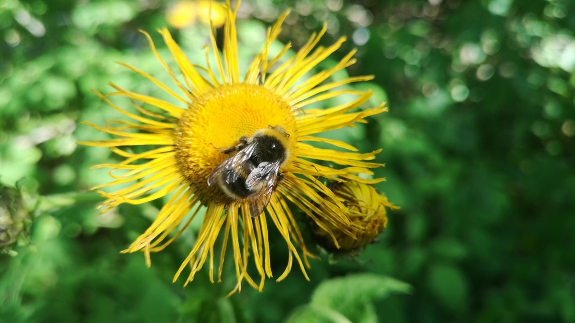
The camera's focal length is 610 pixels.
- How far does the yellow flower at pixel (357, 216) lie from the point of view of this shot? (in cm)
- 11 centimetres
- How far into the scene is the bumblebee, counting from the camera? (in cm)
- 11 centimetres
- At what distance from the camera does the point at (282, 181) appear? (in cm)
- 12 centimetres
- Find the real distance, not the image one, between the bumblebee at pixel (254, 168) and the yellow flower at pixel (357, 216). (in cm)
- 2 centimetres
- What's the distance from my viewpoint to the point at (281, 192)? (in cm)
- 12 centimetres
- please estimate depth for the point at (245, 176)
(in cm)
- 11 centimetres
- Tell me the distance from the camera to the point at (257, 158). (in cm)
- 12 centimetres
